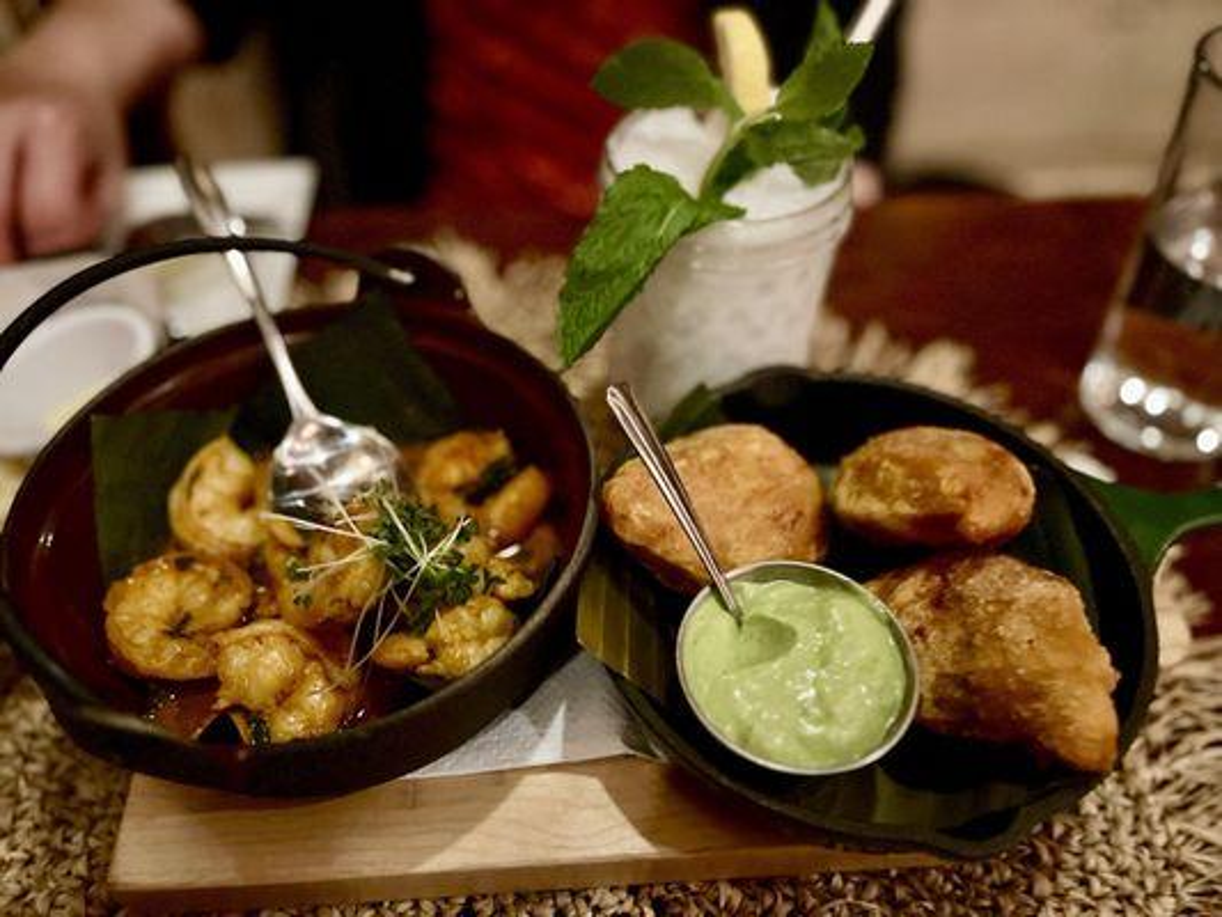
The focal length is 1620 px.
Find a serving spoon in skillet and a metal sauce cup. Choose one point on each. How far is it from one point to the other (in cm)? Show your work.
Serving spoon in skillet: pixel (312, 432), depth ≈ 51.1 cm
Metal sauce cup: pixel (815, 581), depth ≈ 46.7 cm
Difference in the image plane ≈ 15.9 cm
Depth difference = 51.1 − 46.7 = 4.4 cm
Total distance = √(difference in the image plane² + depth difference²) = √(15.9² + 4.4²) = 16.5 cm
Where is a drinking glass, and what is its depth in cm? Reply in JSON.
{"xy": [730, 296], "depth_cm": 52.9}
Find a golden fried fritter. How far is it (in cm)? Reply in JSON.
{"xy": [1007, 656], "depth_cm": 44.1}
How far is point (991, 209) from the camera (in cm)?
66.9
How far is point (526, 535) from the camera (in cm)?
49.9
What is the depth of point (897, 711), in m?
0.44
